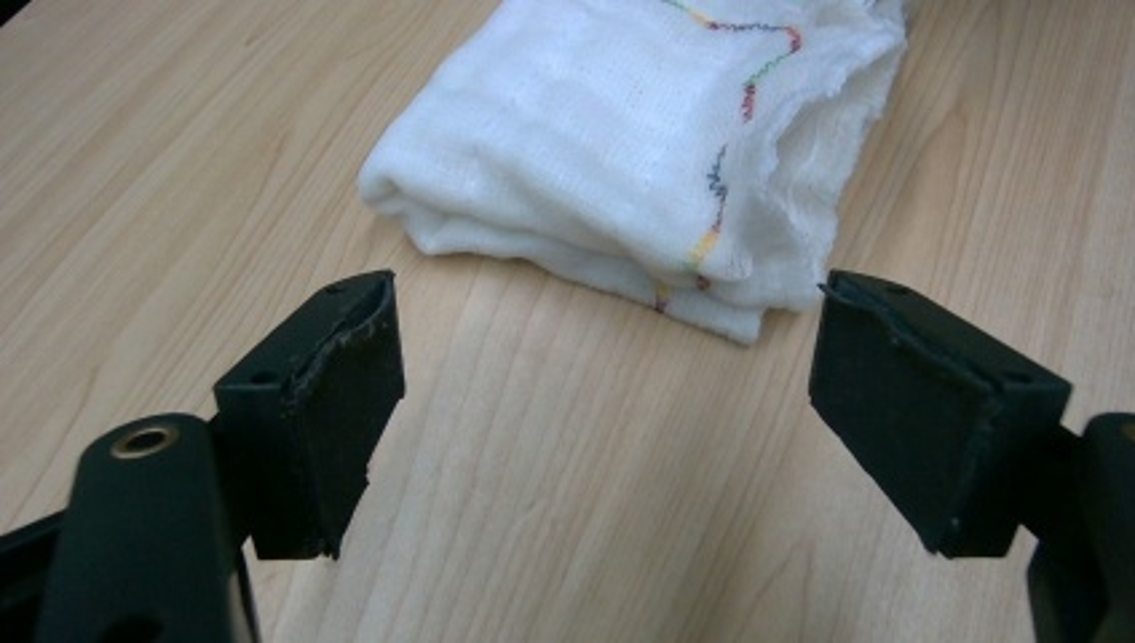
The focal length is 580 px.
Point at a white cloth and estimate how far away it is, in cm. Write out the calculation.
Location: (619, 146)
Opposite edges: (443, 65), (845, 179)
Size in the image = √((845 − 443)² + (179 − 65)²) = 418 px
Actual size ≈ 12.6 cm
Depth = focal length × actual size / size in the image = 580 × 12.6 / 418 = 17.5 cm
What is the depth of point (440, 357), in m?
0.178
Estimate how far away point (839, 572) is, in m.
0.133
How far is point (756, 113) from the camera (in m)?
0.152
